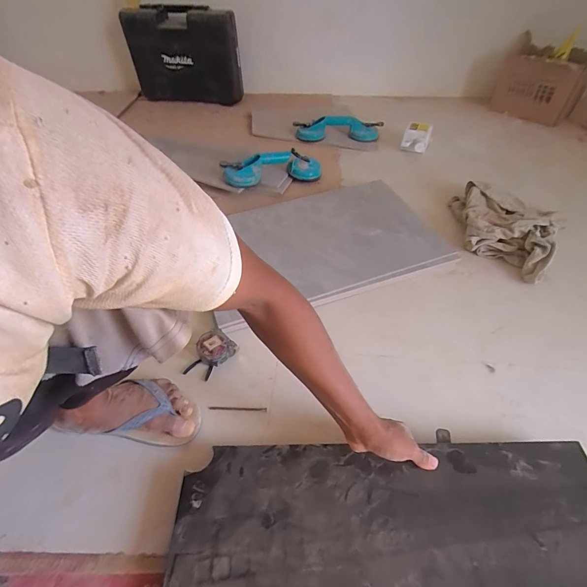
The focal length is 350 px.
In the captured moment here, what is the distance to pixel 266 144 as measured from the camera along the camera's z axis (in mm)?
1432

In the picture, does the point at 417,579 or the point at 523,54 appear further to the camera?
the point at 523,54

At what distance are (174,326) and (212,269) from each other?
59mm

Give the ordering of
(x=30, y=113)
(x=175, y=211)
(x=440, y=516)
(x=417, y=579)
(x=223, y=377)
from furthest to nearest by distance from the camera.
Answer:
(x=223, y=377), (x=440, y=516), (x=417, y=579), (x=175, y=211), (x=30, y=113)

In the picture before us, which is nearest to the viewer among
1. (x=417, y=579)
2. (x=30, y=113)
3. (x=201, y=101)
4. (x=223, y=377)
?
(x=30, y=113)

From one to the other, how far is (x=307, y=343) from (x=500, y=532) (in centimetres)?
36.0

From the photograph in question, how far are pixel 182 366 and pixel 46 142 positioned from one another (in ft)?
1.874

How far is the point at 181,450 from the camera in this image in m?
0.580

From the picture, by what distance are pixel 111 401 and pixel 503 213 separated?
1020 mm

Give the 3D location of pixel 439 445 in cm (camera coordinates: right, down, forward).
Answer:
(22.3, 23.3, 52.8)

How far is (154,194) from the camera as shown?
0.696ft

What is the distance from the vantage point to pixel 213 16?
4.546 feet

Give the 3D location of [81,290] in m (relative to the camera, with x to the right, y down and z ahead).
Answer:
(-0.127, -0.002, 0.206)

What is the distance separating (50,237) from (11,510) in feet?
1.881

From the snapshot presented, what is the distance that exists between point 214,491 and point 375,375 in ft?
1.107

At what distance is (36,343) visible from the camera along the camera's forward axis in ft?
0.676

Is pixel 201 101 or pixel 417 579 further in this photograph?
pixel 201 101

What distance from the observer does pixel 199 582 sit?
0.425 m

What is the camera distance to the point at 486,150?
4.091 feet

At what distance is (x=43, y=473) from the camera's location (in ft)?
1.797

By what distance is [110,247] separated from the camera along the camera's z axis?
19.8 cm

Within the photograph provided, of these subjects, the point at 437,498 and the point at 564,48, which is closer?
the point at 437,498

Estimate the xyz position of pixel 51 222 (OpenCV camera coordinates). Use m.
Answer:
(-0.115, -0.034, 0.164)
